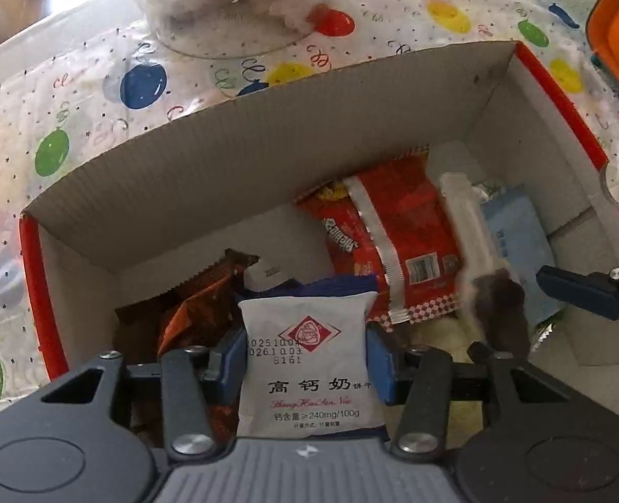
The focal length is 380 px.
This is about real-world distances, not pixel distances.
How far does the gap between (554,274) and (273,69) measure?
0.831ft

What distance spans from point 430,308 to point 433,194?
0.226 feet

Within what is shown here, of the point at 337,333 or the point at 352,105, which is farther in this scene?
the point at 352,105

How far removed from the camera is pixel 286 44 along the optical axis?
297mm

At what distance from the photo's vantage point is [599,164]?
155mm

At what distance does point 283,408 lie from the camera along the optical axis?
13.9cm

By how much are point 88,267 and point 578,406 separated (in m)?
0.224

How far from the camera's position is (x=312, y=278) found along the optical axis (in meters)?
0.238

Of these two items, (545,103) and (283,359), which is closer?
(283,359)

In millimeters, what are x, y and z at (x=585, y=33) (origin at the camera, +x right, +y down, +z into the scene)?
(353, -273, 333)

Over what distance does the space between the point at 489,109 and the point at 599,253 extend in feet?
0.388

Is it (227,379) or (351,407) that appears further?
(351,407)

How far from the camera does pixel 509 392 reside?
0.074m

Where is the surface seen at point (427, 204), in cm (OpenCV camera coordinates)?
(7.0, -2.8, 21.9)

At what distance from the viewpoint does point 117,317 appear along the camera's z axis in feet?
0.677

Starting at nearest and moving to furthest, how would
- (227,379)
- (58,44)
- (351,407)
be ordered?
(227,379) → (351,407) → (58,44)

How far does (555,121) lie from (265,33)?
24.6 cm

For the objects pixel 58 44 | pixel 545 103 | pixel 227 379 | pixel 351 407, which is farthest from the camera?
pixel 58 44

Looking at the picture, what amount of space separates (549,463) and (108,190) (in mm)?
185

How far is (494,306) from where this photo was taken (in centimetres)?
17.1

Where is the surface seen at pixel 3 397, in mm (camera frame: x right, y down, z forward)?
(-228, 111, 204)

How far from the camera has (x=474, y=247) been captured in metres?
0.185

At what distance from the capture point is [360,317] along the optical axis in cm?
14.8
